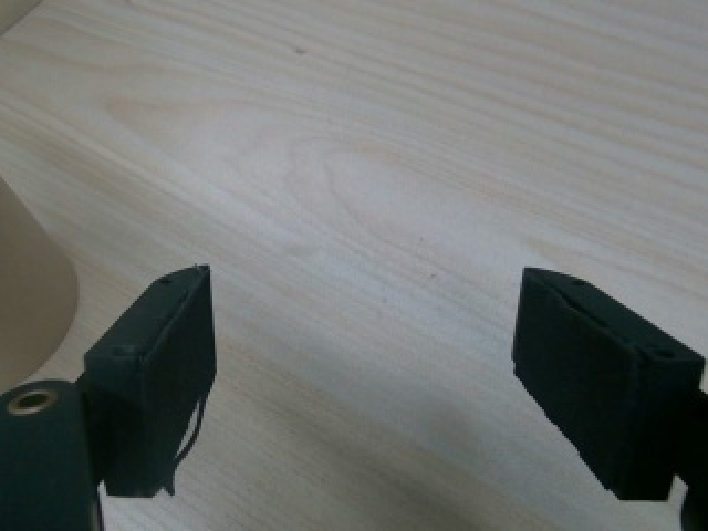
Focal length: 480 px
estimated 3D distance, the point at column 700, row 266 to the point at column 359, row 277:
4 inches
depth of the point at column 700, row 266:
6 inches
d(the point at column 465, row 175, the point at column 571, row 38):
3 inches
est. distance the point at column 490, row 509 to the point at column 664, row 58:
7 inches
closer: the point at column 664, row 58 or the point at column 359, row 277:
the point at column 359, row 277
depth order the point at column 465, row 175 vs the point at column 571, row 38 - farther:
the point at column 571, row 38
